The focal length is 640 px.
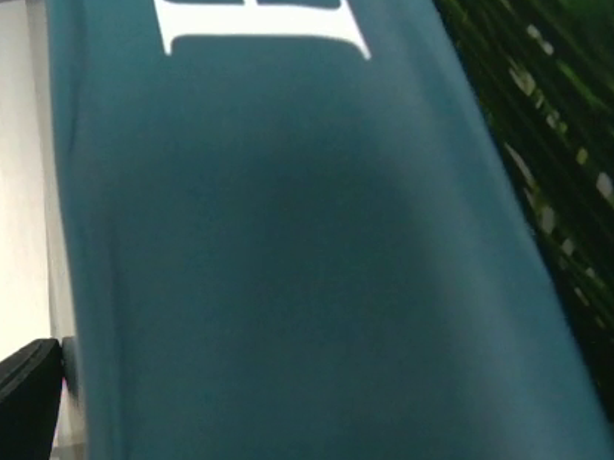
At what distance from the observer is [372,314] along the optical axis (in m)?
0.084

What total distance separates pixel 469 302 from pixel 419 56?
1.78 inches

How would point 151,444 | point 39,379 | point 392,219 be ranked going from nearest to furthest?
point 151,444 → point 392,219 → point 39,379

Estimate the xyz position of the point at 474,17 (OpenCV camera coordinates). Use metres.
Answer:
(0.023, -0.030, 0.099)

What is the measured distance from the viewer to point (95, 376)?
77 mm

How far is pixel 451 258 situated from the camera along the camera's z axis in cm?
9.0

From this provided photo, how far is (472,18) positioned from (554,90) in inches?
0.88

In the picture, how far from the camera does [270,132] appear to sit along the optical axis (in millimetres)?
102

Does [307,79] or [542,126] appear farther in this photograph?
[307,79]

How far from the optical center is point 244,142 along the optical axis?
0.100 metres

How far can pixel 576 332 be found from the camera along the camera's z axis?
0.087 meters

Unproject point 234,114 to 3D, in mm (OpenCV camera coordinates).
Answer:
(-12, -18, 103)

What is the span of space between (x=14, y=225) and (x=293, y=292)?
0.180 metres

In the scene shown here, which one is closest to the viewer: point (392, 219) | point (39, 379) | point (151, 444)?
point (151, 444)

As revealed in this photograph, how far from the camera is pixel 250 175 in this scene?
0.097 meters

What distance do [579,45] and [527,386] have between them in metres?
0.039

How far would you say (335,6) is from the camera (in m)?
0.118

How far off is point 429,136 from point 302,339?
0.129 feet

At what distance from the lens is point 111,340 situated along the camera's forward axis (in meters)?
0.080

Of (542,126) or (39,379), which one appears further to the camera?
(39,379)

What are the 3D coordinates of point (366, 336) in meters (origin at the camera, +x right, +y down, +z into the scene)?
(0.007, 0.013, 0.082)
